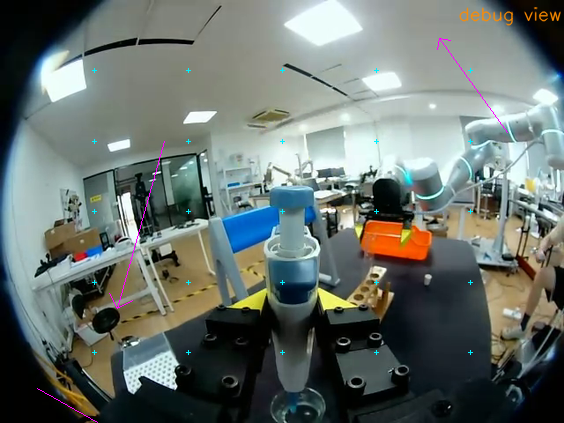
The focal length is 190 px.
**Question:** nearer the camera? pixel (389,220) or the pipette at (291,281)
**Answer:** the pipette at (291,281)

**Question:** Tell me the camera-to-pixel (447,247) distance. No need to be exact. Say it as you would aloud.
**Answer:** twenty-three inches

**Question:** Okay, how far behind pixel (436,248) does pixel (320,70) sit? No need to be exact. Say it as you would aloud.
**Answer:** fifty-eight inches

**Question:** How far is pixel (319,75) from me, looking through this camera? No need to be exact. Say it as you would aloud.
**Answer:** eighty-eight inches

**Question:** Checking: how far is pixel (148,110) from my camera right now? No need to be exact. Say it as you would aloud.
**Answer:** eighty inches

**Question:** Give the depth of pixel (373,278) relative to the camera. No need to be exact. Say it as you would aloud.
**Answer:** fifteen inches

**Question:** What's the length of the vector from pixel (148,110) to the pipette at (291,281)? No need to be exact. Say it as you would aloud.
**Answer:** one hundred forty-one inches

